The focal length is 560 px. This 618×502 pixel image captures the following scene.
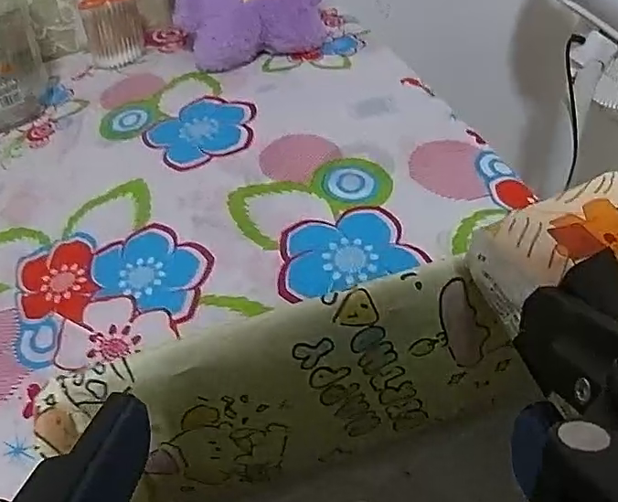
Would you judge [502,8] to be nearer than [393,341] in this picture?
No

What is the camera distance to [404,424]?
7.37 inches

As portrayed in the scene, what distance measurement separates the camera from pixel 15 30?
394 mm

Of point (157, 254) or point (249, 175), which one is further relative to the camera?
point (249, 175)

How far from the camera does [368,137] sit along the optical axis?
1.221ft

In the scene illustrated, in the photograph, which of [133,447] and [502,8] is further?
[502,8]

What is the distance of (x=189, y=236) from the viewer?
0.32m

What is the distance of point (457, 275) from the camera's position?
6.03 inches

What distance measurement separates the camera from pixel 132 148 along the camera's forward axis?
388 millimetres

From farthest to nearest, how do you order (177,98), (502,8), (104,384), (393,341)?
1. (502,8)
2. (177,98)
3. (393,341)
4. (104,384)

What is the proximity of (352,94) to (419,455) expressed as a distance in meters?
0.29

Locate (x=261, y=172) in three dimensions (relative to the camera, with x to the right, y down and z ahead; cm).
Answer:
(-3.0, -4.9, 35.3)

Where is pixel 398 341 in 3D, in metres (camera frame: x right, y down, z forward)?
(0.026, 0.026, 0.160)

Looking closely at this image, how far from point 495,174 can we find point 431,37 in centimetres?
41.0

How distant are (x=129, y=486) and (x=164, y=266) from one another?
0.707 feet

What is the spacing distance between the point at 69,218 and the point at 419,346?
0.26 metres

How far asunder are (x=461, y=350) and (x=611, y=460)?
0.12 m

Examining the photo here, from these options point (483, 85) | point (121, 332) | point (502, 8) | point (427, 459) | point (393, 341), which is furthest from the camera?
point (483, 85)

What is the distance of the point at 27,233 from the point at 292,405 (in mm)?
252

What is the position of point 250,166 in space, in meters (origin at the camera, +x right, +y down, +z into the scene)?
(-0.037, -0.054, 0.358)

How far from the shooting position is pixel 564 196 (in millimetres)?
135

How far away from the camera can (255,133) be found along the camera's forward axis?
385mm

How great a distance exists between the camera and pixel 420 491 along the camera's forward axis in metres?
0.19
